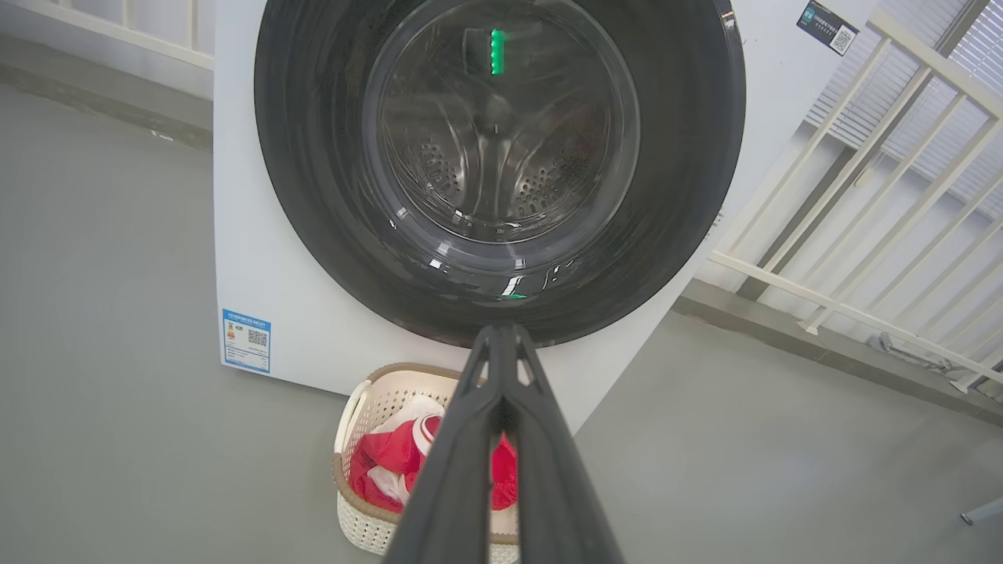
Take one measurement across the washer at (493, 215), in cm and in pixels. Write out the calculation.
Actual size ~ 62.6 cm
Edge pixels: (215, 215), (734, 215)
Size in pixels = 734 - 215 = 519 px
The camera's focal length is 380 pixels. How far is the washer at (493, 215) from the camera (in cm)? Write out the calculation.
Depth = focal length * actual size / size in pixels = 380 * 62.6 / 519 = 45.8 cm
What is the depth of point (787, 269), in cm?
150.2
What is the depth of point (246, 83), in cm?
37.8
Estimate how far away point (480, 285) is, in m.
0.481
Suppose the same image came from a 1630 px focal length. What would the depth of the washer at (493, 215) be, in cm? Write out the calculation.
Depth = focal length * actual size / size in pixels = 1630 * 62.6 / 519 = 196.6 cm
